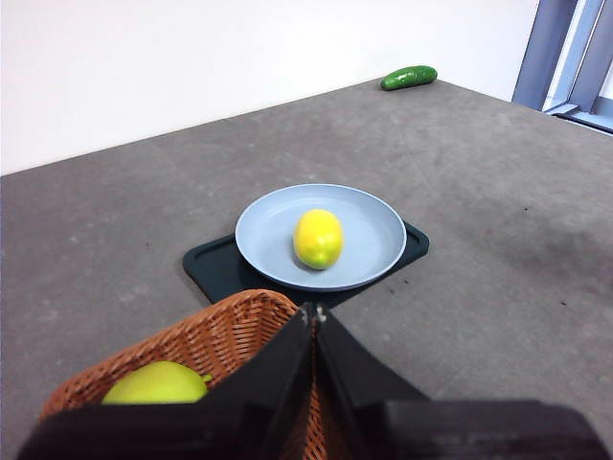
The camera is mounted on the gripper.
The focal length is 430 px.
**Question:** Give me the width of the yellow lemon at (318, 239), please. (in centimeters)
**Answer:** It's about 5.5 cm across.

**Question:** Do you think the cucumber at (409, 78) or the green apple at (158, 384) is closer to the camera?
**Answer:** The green apple is closer.

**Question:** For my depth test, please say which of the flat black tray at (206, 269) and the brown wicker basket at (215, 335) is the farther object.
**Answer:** The flat black tray, I'd say.

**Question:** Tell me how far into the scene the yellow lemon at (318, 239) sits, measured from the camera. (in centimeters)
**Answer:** It's roughly 46.3 cm from the lens.

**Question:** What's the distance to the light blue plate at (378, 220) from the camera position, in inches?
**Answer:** Somewhere near 22.1 in.

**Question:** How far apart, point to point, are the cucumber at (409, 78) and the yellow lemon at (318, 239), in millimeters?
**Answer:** Roughly 713 mm in a straight line.

